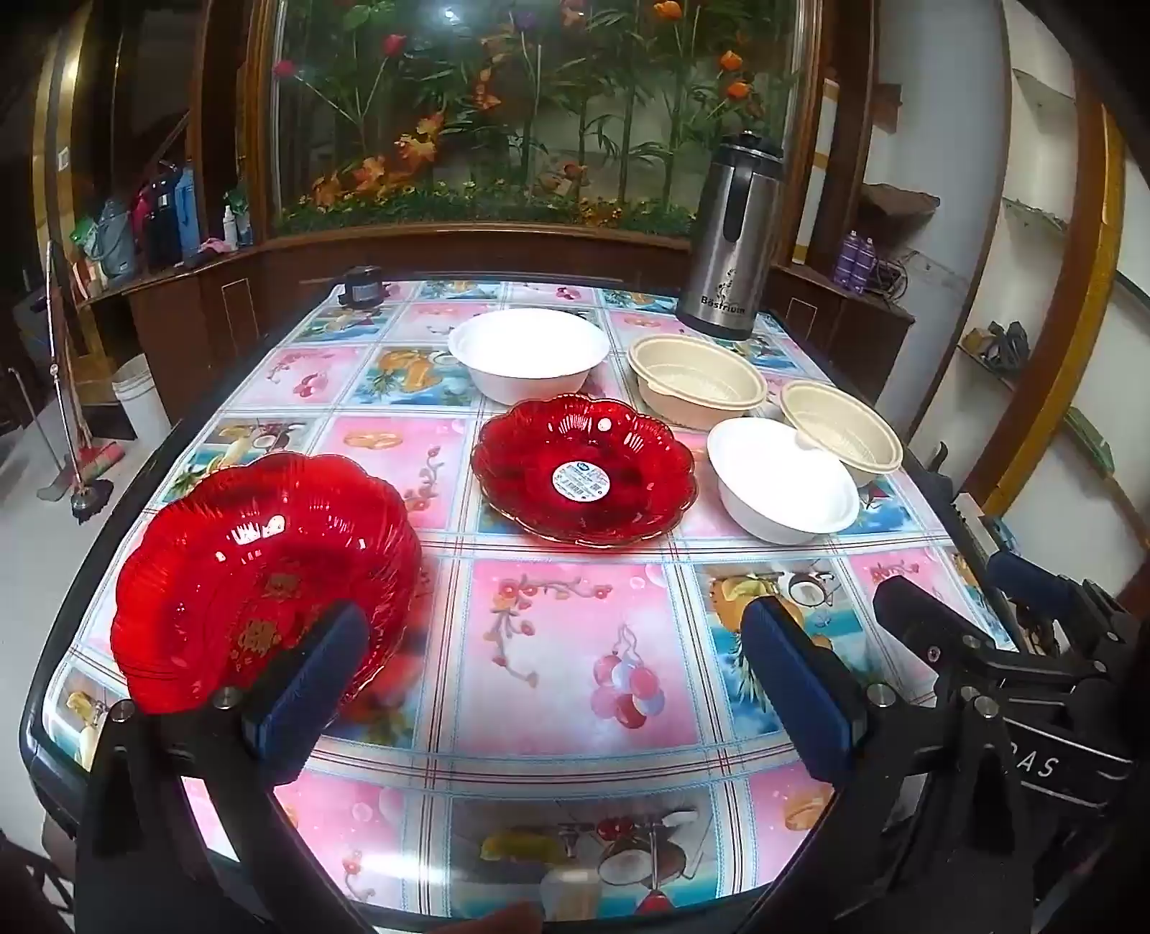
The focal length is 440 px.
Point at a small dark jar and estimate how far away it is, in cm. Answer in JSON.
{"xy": [364, 288], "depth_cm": 56.8}
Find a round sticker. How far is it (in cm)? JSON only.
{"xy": [583, 471], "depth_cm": 34.4}
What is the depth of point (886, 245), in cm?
115.7
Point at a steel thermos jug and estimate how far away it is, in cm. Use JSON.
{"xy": [730, 238], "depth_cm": 49.2}
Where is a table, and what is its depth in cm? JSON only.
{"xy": [576, 647], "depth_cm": 23.4}
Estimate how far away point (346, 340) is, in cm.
50.1
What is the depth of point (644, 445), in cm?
35.2
